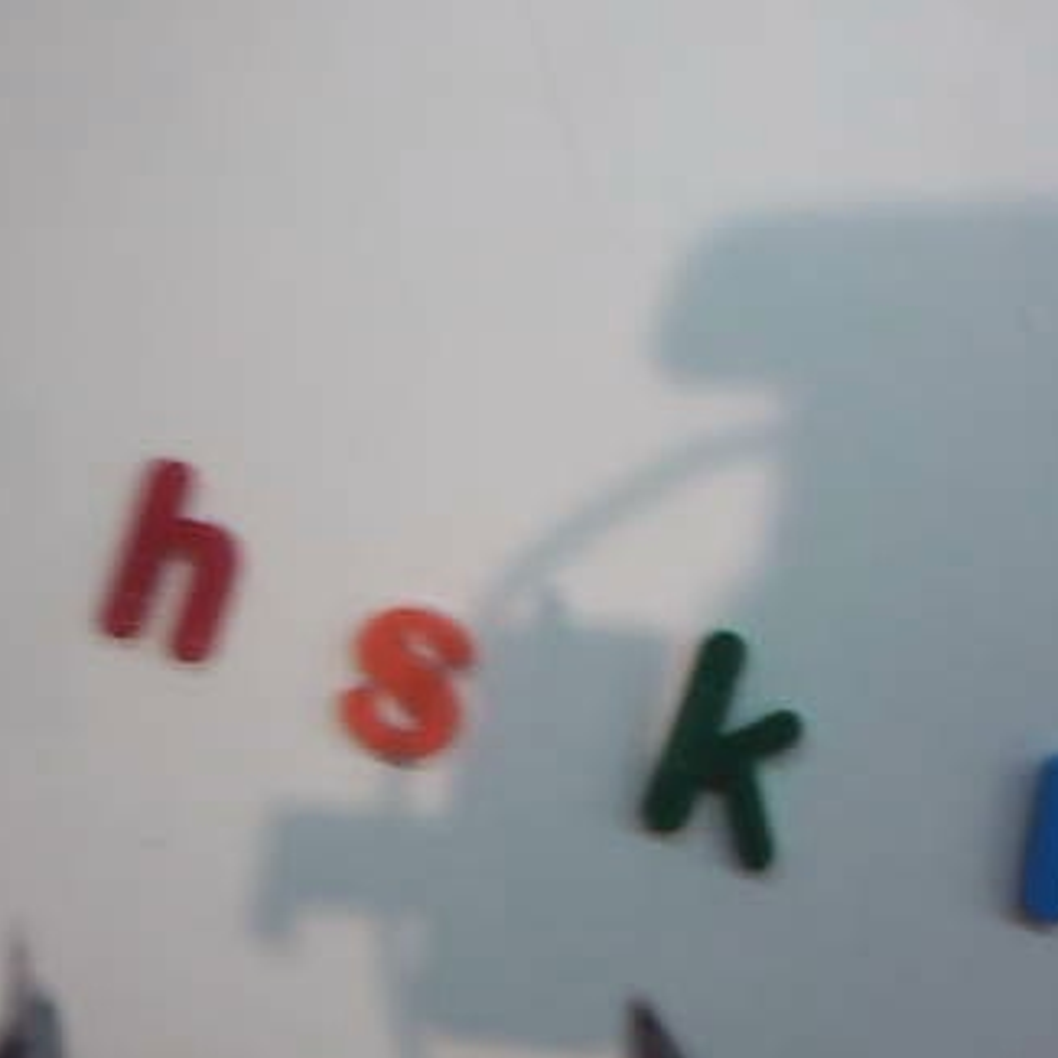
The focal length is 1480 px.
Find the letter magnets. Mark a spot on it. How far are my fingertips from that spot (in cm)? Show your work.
Where the fingertips would meet: pixel (332, 1034), depth ≈ 9.6 cm
Letter magnets: pixel (405, 685), depth ≈ 24.1 cm
Forward = object depth - fingertip depth = 24.1 - 9.6 = 14.5 cm
Right of the fingertips ≈ -0.2 cm
Down from the fingertips ≈ 0.0 cm
Straight-line distance = √(forward² + right² + down²) = √(14.5² + (-0.2)² + 0.0²) = 14.5 cm
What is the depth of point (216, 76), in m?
0.27
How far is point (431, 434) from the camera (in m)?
0.25
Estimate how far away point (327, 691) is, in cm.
24.6
